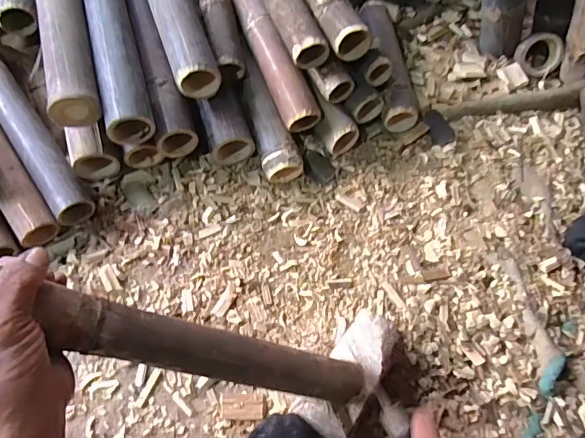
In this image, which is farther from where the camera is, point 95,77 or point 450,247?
point 450,247

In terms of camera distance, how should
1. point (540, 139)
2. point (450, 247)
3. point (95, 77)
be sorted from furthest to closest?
point (540, 139)
point (450, 247)
point (95, 77)

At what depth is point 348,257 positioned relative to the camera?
25.39 inches

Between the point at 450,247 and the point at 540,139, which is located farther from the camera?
the point at 540,139

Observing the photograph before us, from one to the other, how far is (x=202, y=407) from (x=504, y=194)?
1.785 feet

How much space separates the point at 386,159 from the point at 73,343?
52.8 centimetres

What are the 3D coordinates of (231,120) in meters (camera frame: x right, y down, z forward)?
(-0.092, -0.149, 0.648)

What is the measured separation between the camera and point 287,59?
0.642 m

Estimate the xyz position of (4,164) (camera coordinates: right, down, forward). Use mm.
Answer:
(-416, -80, 624)

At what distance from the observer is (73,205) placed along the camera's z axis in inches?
23.84

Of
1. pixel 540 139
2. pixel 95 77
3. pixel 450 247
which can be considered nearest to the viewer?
pixel 95 77

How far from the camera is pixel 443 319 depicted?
1.982 feet

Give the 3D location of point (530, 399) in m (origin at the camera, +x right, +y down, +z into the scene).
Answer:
(0.305, 0.232, 0.562)

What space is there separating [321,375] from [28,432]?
0.279 metres

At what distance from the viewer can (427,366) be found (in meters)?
0.580

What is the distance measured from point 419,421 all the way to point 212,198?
412mm

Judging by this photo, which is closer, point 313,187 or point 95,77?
point 95,77

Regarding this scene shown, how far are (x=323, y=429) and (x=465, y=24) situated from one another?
76.0 centimetres

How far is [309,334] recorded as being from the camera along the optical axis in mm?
599

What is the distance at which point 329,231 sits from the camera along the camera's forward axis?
2.147ft

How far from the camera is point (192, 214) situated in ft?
2.159

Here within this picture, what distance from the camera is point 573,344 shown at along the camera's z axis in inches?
23.58

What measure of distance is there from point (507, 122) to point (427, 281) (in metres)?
0.325
